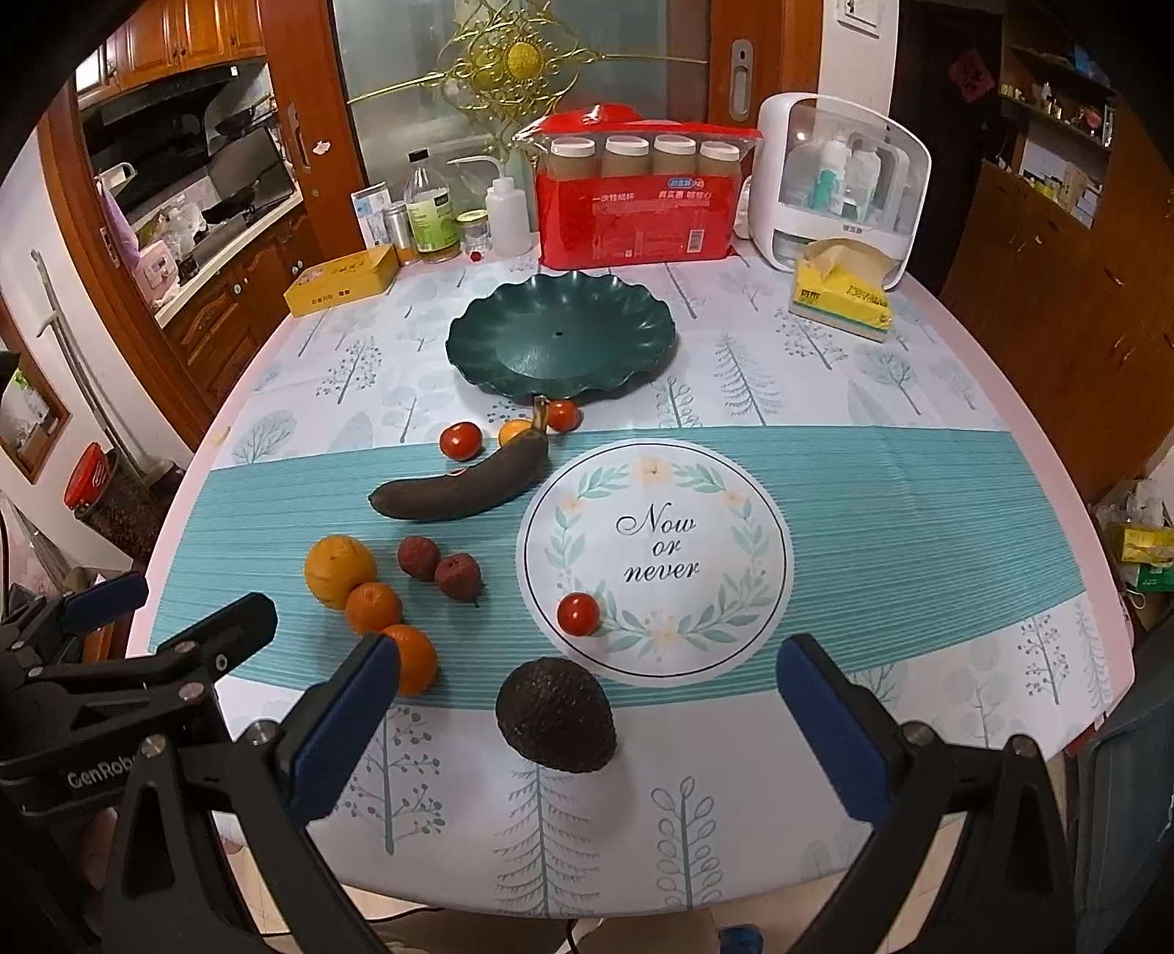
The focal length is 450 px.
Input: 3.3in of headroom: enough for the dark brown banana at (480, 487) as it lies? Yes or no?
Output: Yes.
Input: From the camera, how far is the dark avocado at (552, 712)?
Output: 8.0in.
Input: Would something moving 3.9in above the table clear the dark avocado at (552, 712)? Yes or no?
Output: Yes.
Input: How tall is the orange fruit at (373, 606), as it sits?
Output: 1.3in.
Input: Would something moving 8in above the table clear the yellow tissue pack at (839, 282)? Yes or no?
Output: Yes.
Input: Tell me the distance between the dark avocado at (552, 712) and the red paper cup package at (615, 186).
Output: 21.9in.
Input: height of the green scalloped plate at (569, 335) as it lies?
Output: 0.7in.
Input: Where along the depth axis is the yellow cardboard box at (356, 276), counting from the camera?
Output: 21.5in.
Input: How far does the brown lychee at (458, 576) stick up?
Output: 1.0in.
